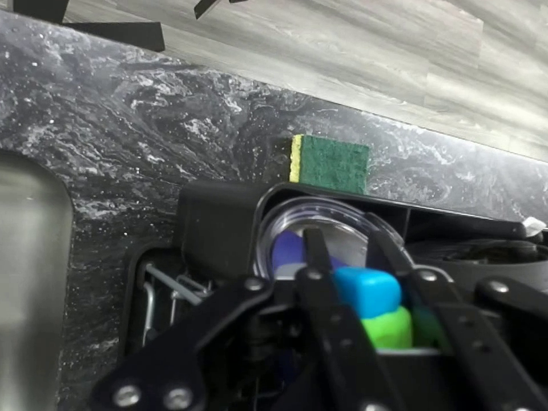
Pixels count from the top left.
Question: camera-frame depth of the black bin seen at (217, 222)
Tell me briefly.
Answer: Close to 0.216 m.

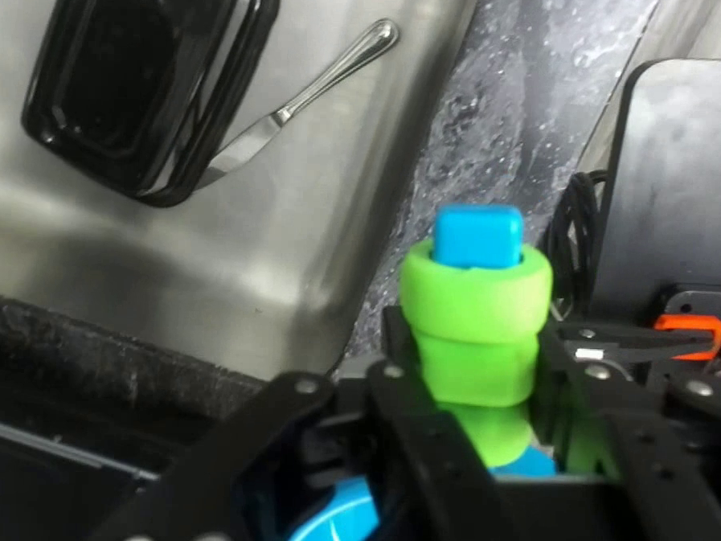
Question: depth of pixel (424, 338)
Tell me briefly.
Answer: Close to 0.147 m.

